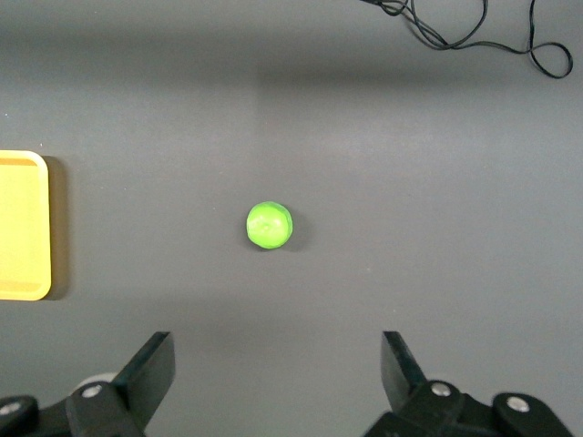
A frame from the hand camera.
Depth to the surface at column 345, row 84, please. (Unit: cm)
Answer:
59.1 centimetres
Depth to the surface at column 414, row 56, please. (Unit: cm)
Answer:
58.1 centimetres
Depth to the surface at column 496, row 91, please. (Unit: cm)
Answer:
57.9 centimetres
Depth to the surface at column 562, row 91, please. (Unit: cm)
Answer:
57.3 centimetres
Depth to the surface at column 46, row 367, please. (Unit: cm)
Answer:
66.0 centimetres
Depth to the surface at column 89, row 355, please. (Unit: cm)
Answer:
65.3 centimetres
Determine the distance from the surface at column 255, row 331 to the surface at column 496, row 91. (Unit: cm)
Answer:
58.1 centimetres
what's the real distance the surface at column 345, row 84 to the surface at column 414, row 56
(Unit: cm)
Answer:
12.2 centimetres
